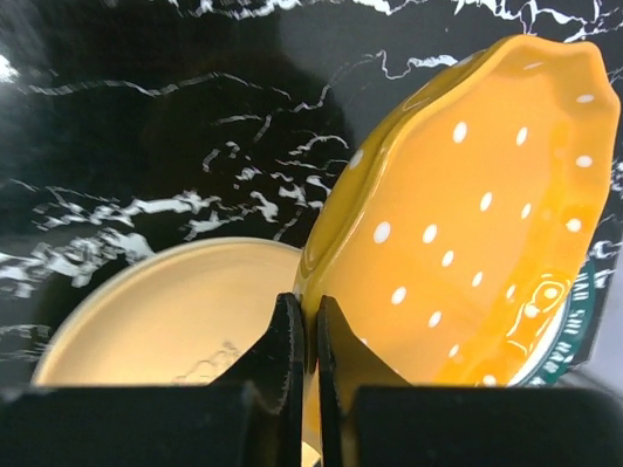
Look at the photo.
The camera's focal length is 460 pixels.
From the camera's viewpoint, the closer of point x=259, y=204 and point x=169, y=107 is point x=169, y=107.
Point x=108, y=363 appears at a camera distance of 24.3 centimeters.
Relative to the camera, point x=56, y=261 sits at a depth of 23.3 centimeters.
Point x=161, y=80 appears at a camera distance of 23.0 centimeters.
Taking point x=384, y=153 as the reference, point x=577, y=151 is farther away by 8.1 centimeters.
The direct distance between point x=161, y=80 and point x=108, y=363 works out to 15.0 centimeters.
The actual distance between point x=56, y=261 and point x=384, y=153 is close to 18.7 centimeters.
